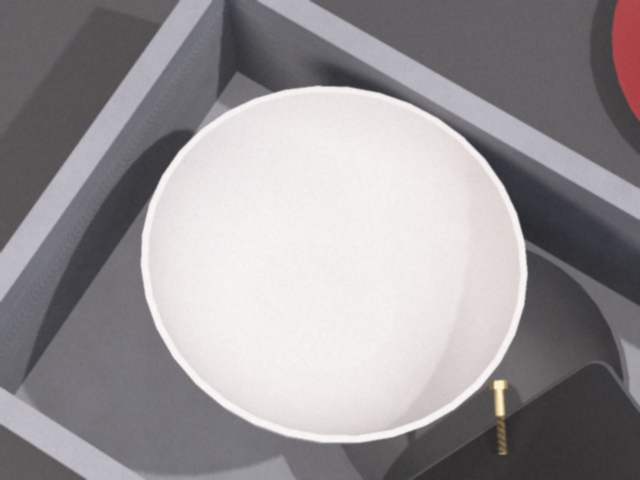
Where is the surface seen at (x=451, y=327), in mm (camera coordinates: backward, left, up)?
(-701, -67, -45)

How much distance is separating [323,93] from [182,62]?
0.251ft

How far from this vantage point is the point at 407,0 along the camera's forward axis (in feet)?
2.726

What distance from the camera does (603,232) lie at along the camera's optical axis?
2.327 ft

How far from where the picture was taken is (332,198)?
73.4cm

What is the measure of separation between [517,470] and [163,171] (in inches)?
10.52

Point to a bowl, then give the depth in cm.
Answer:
(333, 265), 72.7 cm

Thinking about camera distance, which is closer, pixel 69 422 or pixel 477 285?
pixel 477 285

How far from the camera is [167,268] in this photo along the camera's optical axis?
26.67 inches

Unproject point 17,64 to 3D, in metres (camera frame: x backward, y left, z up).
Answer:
(-0.818, 0.181, 0.105)

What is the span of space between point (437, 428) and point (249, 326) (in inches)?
4.95

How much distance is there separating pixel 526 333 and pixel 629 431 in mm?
112

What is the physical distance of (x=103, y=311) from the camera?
773mm

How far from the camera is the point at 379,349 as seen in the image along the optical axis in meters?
0.710

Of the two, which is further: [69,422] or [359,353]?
[69,422]

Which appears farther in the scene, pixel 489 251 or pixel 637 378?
pixel 637 378

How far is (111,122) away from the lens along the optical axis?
2.231ft

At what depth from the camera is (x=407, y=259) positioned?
72.8cm
